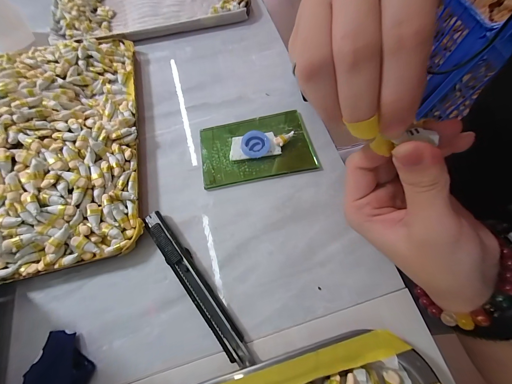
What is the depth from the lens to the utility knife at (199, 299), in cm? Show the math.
Edges: (151, 214), (249, 367)
True size parallel to the image plane ≈ 13.5 cm
Size in pixels = √((249 - 151)² + (367 - 214)²) = 182 px
Focal length ≈ 230 px
Depth = focal length × true size / size in pixels = 230 × 13.5 / 182 = 17.1 cm
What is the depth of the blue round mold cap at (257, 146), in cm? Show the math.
Edges: (240, 144), (270, 144)
True size parallel to the image plane ≈ 2.8 cm
Size in pixels = 270 - 240 = 30 px
Depth = focal length × true size / size in pixels = 230 × 2.8 / 30 = 21.5 cm
